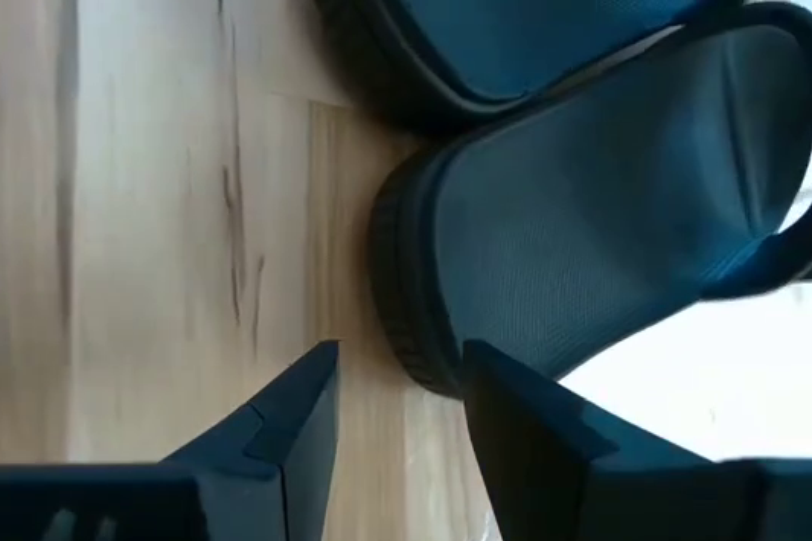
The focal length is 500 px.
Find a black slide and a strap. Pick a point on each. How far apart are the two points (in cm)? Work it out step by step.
Black slide: pixel (590, 215), depth ≈ 15.7 cm
Strap: pixel (783, 253), depth ≈ 19.4 cm
Offset across the image ≈ 9.4 cm
Depth offset = 19.4 − 15.7 = 3.7 cm
Straight-line distance = √(offset across the image² + depth offset²) = √(9.4² + 3.7²) = 10.1 cm
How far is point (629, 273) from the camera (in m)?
0.164
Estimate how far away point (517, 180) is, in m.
0.143
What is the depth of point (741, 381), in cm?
24.7
